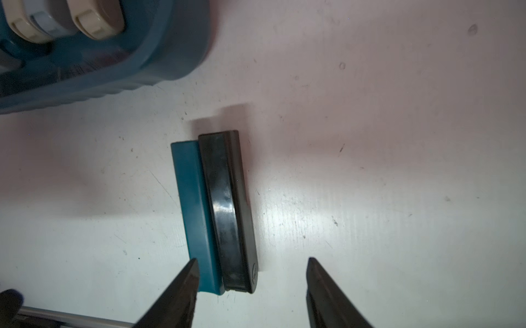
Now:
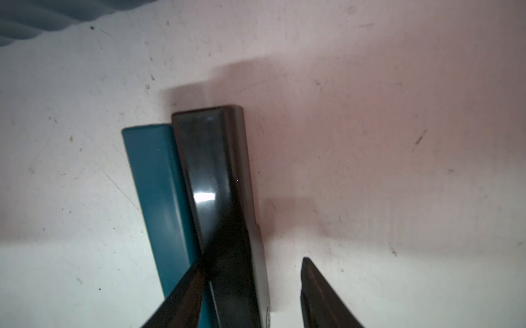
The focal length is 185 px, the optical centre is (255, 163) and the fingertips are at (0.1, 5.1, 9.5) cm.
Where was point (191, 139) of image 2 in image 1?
[208, 150]
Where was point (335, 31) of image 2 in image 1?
[288, 89]
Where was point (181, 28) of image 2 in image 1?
[203, 86]
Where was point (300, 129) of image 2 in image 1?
[272, 143]
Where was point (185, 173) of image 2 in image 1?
[205, 173]
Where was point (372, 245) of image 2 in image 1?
[322, 218]
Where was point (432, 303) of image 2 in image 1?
[365, 260]
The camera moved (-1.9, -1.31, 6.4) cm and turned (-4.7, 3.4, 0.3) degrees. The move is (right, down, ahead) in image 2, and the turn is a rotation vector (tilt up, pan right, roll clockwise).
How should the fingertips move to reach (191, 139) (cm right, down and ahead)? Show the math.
Match in image 1: (208, 150)
Lens distortion: small
With the camera's turn undone = (208, 150) rotated by (4.7, -3.4, -0.3) degrees = (196, 135)
Parallax in x = 196 − 191 = 5 px, too small to triangulate
Depth ≈ 7.7 cm
Right of the camera = (x − centre x) × depth / focal length = (191 − 255) × 7.7 / 185 = -2.7 cm
Down from the camera = (y − centre y) × depth / focal length = (139 − 163) × 7.7 / 185 = -1.0 cm
From the fingertips = (right, down, depth) − fingertips = (-2.7, -1.0, 7.7) − (0.1, 5.1, 9.5) = (-2.8, -6.1, -1.8) cm
Between the fingers? no
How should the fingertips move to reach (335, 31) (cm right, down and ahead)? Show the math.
Match in image 1: (288, 89)
Lens distortion: small
With the camera's turn undone = (288, 89) rotated by (4.7, -3.4, -0.3) degrees = (277, 71)
Parallax in x = 277 − 335 = -58 px
Pixels from centre = 277 − 255 = 22 px
Depth = (focal length × move right − pixels from centre × move ahead) / parallax = (185 × (-1.9) − 22 × 6.4) / (-58) = (-351.5 − 140.8) / (-58) = -492.3 / (-58) = 8.5 cm
Right of the camera ≈ 3.7 cm
Down from the camera ≈ -5.7 cm
From the fingertips = (right, down, depth) − fingertips = (3.7, -5.7, 8.5) − (0.1, 5.1, 9.5) = (3.6, -10.8, -1.0) cm
Between the fingers? no
